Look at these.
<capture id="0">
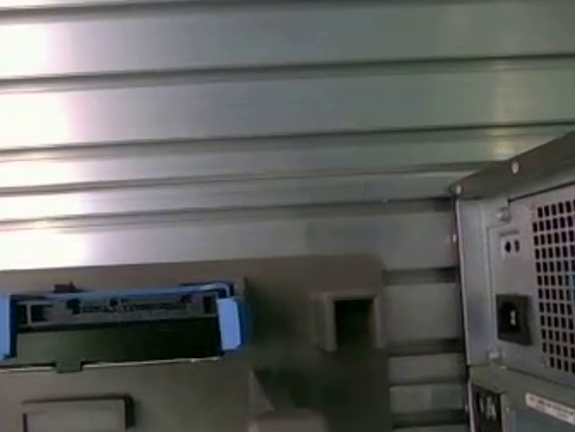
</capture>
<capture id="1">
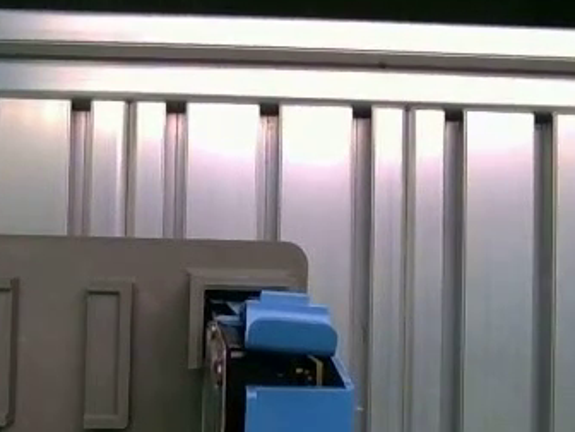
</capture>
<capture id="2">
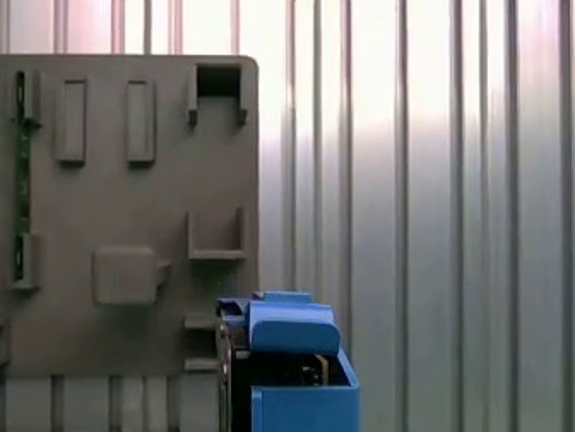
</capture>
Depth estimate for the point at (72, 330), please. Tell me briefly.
Maybe 44.3 centimeters.
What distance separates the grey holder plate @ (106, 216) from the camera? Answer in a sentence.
The depth is 45.0 centimeters.
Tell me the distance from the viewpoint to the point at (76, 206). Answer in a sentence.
It's roughly 44.8 centimeters from the lens.
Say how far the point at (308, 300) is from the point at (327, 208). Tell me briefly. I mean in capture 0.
Straight line: 5.3 centimeters.
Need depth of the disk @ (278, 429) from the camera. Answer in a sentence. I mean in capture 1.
Its depth is about 11.5 centimeters.
